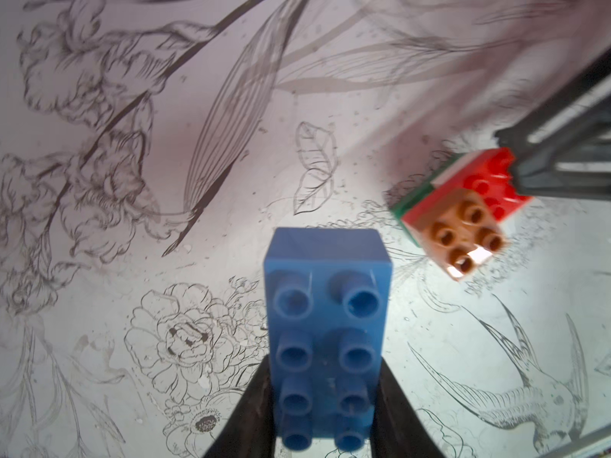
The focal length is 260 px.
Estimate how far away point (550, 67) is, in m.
0.179
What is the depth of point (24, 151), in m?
0.207
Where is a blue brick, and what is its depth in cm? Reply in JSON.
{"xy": [326, 337], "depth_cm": 6.6}
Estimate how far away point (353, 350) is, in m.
0.069
